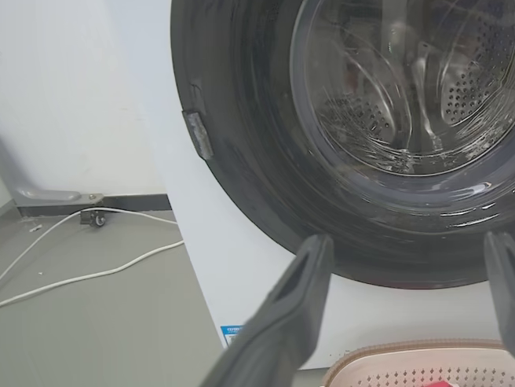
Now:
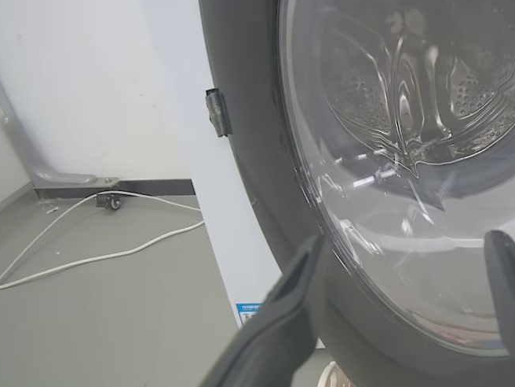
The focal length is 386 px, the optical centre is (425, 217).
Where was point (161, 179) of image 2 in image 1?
[144, 194]
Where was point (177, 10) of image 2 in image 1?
[147, 24]
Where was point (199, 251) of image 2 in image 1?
[186, 268]
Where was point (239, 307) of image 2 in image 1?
[224, 330]
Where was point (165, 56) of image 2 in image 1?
[136, 72]
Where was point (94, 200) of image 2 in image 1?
[78, 218]
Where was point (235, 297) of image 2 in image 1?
[219, 319]
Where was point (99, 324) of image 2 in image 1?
[81, 347]
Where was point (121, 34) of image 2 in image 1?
[102, 47]
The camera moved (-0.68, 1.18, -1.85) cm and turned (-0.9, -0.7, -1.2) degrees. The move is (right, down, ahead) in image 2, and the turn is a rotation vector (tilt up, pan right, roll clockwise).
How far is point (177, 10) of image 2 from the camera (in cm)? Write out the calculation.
In image 1: (147, 24)
Lens distortion: too large to triangulate
Depth ≈ 35.7 cm
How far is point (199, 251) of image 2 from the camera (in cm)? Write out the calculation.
In image 1: (186, 268)
Lens distortion: small
Without the rotation = (186, 268) rotated by (0.9, 0.7, 1.2) degrees = (192, 257)
Shift in x = 192 - 199 = -7 px, too small to triangulate
Depth ≈ 89.9 cm
